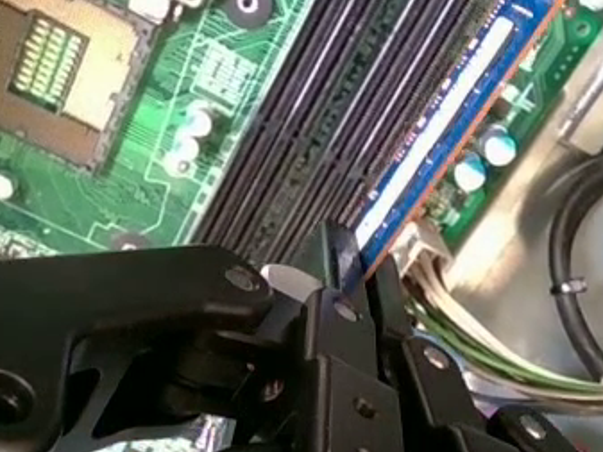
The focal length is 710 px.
Input: From the spot at pixel 466,0, how far is the spot at pixel 421,59 in meters?
Output: 0.017
Input: Depth to the spot at pixel 262,149, please. Measure in meters.
Output: 0.186
Input: Estimate the real-world distance between the spot at pixel 262,149 and the spot at pixel 231,75. Measure in meters.
Output: 0.020
Input: If I'm looking through this camera, how far away is the spot at pixel 178,318 in meters?
Output: 0.098
Input: The spot at pixel 421,59 vs the spot at pixel 321,427: how much deeper into the scene is the first in meters?
Output: 0.095
Input: The spot at pixel 466,0 — depth in meters?
Output: 0.172
Input: distance camera the spot at pixel 231,75
Measure in meters.
Output: 0.184
